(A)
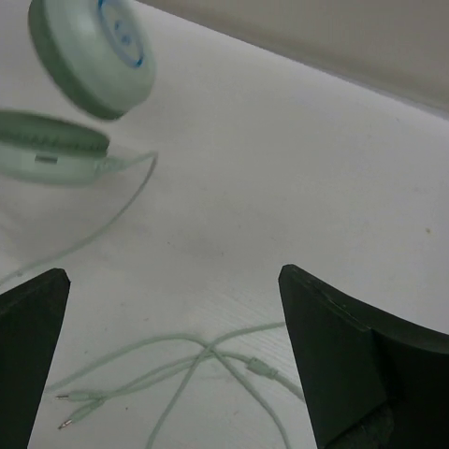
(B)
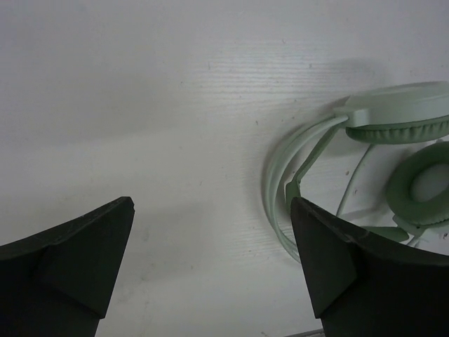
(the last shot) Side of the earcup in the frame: right.
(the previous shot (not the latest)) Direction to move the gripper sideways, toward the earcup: left.
